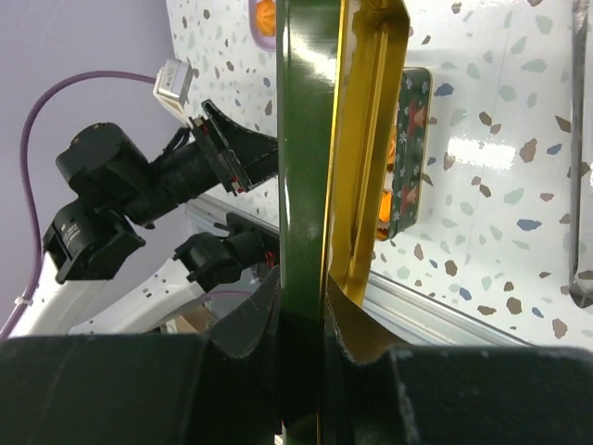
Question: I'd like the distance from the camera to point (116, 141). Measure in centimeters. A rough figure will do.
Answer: 33

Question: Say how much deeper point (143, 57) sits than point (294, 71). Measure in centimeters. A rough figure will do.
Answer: 62

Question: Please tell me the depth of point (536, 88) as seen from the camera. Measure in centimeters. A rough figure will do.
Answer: 29

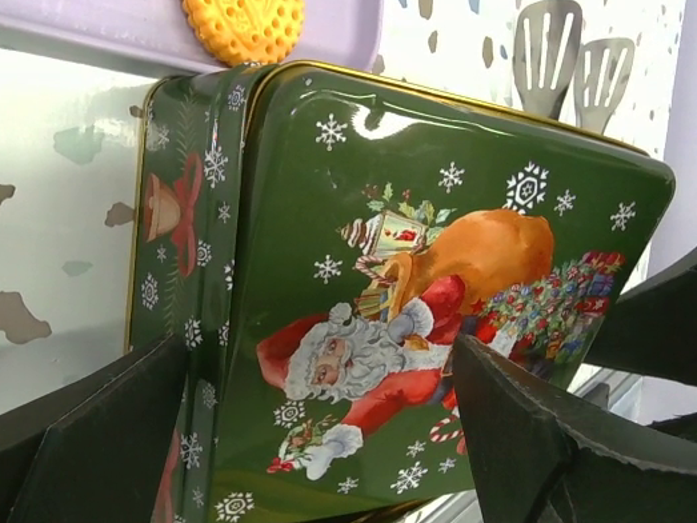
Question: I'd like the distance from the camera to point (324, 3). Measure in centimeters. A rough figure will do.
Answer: 21

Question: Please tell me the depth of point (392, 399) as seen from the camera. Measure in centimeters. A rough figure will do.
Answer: 19

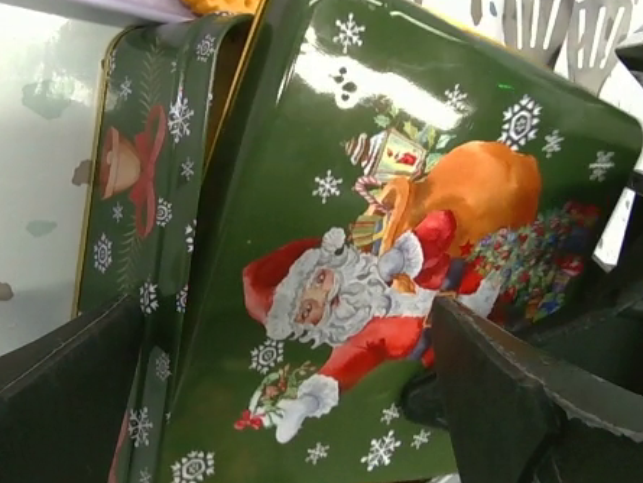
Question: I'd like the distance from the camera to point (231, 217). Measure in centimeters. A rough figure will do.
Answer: 14

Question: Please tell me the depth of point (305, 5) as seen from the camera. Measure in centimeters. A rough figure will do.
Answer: 13

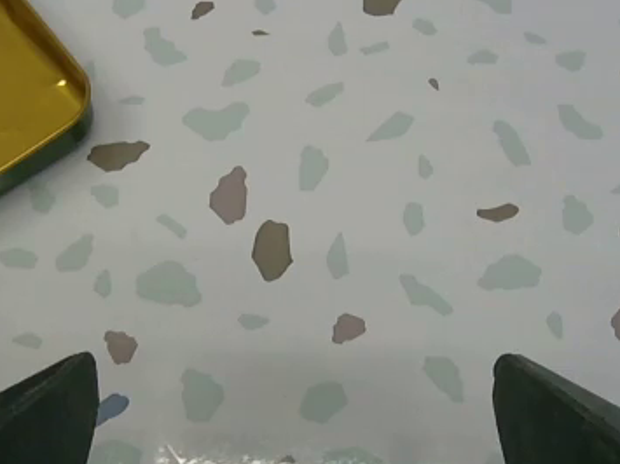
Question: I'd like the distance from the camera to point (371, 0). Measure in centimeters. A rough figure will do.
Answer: 26

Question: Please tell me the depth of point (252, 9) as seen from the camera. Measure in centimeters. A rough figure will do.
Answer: 26

